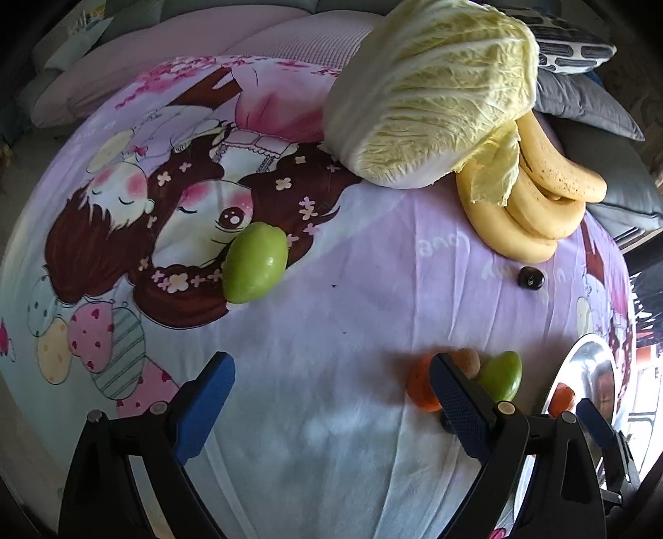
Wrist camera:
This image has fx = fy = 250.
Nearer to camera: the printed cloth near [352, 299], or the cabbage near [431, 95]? The cabbage.
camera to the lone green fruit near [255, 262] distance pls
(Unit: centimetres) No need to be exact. 14 centimetres.
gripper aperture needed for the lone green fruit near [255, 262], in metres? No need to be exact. 0.04 metres.
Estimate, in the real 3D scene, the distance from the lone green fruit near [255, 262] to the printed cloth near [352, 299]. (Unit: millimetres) 68 millimetres.
